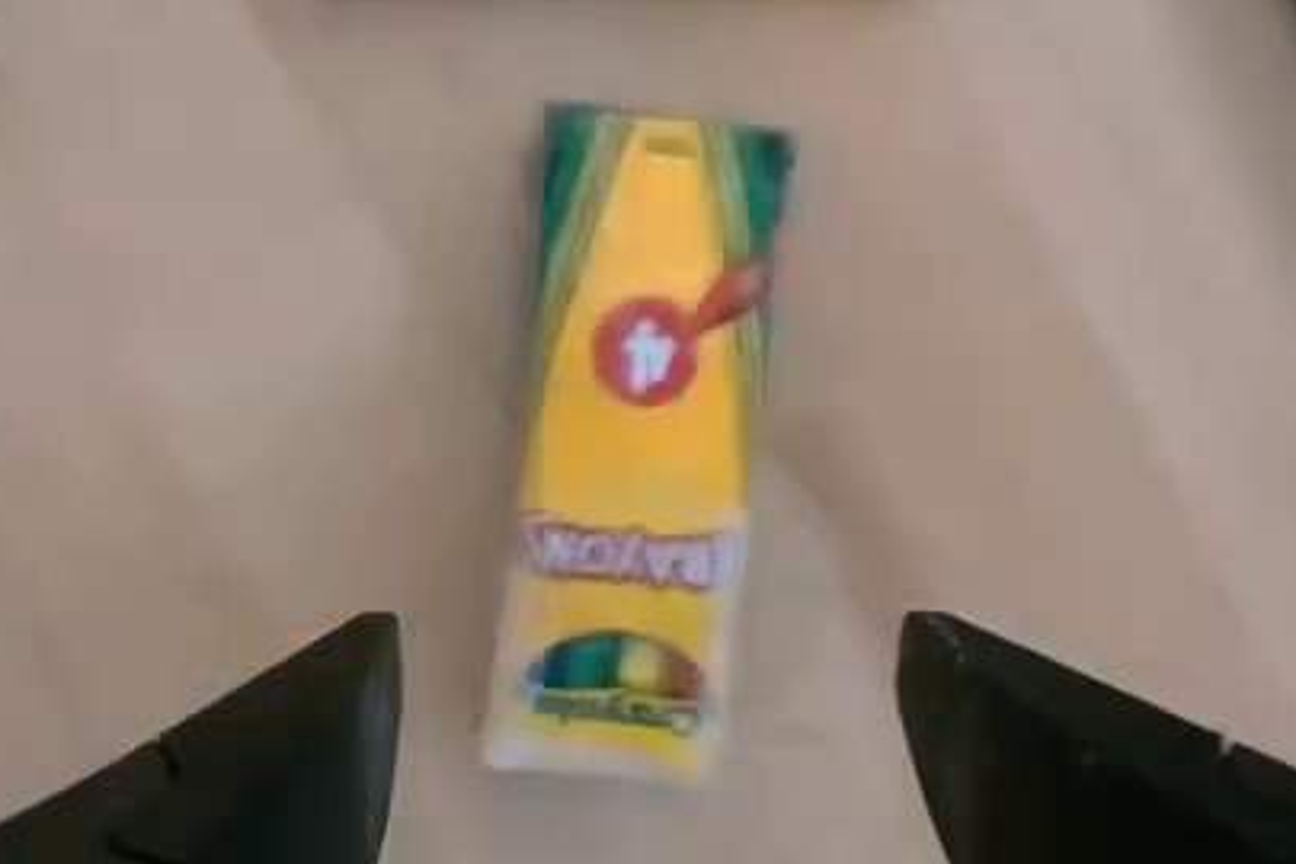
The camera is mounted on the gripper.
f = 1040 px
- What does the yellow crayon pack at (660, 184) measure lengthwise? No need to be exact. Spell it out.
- four inches
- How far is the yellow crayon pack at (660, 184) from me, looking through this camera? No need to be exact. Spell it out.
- six inches
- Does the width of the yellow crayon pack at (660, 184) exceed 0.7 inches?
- yes
